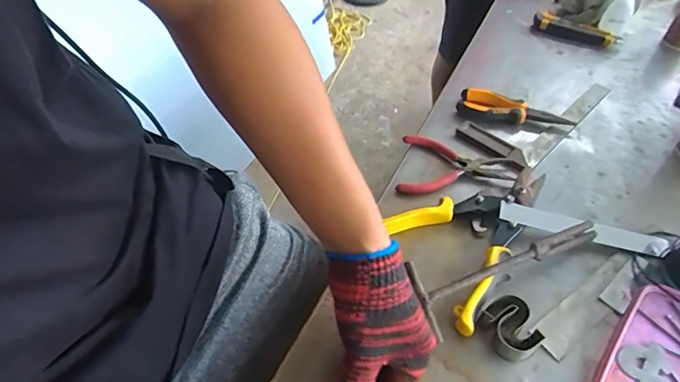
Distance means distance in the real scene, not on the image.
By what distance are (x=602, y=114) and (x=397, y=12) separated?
1894 millimetres

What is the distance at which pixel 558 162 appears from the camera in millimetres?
562

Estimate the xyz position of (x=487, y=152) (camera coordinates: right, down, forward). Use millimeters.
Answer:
(197, -52, 581)

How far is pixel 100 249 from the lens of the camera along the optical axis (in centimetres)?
30.7

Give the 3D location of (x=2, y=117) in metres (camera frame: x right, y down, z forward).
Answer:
(-0.146, -0.032, 0.187)

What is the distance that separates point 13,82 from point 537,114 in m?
0.614

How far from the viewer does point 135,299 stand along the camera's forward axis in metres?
0.365

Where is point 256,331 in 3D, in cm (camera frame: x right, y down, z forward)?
(-9.3, 15.6, 48.2)

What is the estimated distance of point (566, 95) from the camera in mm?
687

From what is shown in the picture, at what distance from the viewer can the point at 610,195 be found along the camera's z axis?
53.7cm

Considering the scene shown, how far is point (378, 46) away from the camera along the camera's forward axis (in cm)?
219.6

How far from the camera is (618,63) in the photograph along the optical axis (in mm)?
724

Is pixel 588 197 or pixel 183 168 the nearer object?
pixel 183 168

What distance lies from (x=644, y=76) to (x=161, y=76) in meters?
0.732

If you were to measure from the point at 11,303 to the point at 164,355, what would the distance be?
0.153m

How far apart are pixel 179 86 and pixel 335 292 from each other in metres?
0.306

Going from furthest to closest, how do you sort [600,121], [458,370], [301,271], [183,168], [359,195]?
[600,121] > [301,271] > [183,168] > [458,370] > [359,195]

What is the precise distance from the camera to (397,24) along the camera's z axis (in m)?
2.256

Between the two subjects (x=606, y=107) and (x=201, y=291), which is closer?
(x=201, y=291)

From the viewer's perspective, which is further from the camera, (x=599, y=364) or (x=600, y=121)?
(x=600, y=121)

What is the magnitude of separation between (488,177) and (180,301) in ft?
1.271

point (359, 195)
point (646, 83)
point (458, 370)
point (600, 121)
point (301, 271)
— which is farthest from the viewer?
point (646, 83)

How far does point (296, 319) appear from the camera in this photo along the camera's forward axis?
509 millimetres
